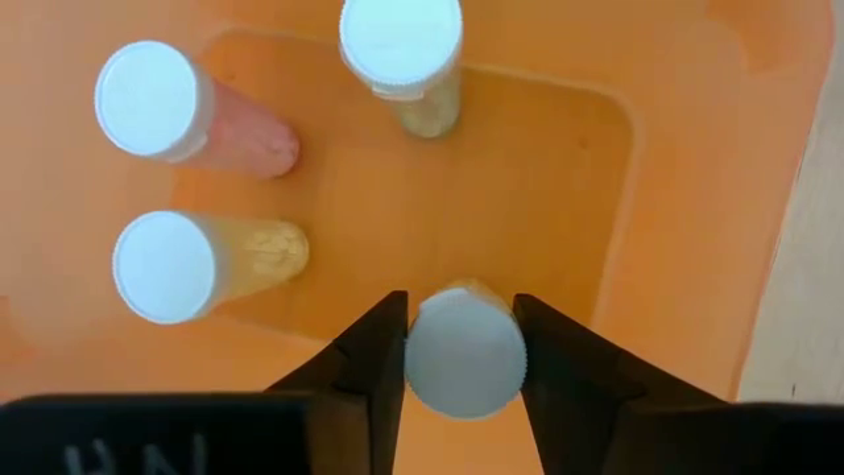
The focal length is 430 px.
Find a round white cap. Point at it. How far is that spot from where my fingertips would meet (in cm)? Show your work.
Where the fingertips would meet: pixel (465, 316), depth ≈ 11.0 cm
Round white cap: pixel (464, 351), depth ≈ 9.1 cm
Ahead = object depth - fingertip depth = 9.1 - 11.0 = -1.9 cm
Right of the fingertips ≈ -0.2 cm
Down from the fingertips ≈ 0.4 cm
Distance = √(ahead² + right² + down²) = √((-1.9)² + (-0.2)² + 0.4²) = 2.0 cm
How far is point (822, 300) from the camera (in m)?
0.140
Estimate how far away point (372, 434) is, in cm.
6.4
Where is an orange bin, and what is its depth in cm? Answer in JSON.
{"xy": [596, 197], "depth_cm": 14.7}
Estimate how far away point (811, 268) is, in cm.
14.0
